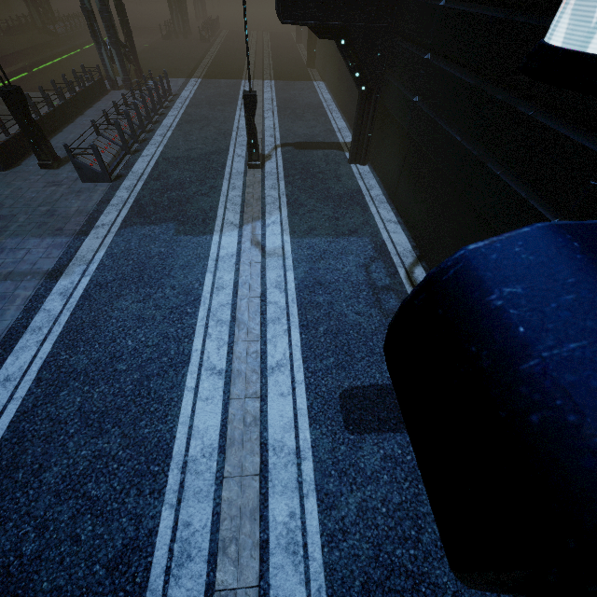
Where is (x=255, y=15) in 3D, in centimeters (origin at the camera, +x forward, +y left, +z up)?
(5091, 740, 4828)

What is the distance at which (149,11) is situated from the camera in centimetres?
4897

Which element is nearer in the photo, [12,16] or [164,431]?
[164,431]

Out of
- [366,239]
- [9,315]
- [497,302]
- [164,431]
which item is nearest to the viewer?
[497,302]

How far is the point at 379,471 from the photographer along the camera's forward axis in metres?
4.73

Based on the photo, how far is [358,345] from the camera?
6.33 metres

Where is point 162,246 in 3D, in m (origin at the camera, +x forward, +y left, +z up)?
(8.31, 3.78, 1.44)

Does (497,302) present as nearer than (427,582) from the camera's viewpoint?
Yes

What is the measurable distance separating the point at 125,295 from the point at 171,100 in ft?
51.6

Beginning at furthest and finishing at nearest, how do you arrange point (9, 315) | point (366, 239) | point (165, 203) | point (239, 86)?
point (239, 86)
point (165, 203)
point (366, 239)
point (9, 315)

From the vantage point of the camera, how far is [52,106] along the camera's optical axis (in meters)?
13.5

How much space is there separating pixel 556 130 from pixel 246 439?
21.3 feet

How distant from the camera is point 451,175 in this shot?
6.56 m

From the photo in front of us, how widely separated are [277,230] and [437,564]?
793 cm

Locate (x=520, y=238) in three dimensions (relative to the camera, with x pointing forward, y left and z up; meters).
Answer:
(0.64, -0.48, 0.13)

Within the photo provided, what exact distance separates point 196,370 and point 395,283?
16.9 ft

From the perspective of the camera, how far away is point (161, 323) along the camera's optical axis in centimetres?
654

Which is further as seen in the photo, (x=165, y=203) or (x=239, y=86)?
(x=239, y=86)

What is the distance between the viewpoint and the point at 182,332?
21.0 ft

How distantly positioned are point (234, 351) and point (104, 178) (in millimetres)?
8803

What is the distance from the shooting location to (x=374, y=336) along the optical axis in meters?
6.51

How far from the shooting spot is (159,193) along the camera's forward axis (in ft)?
33.6

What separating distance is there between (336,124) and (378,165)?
568cm
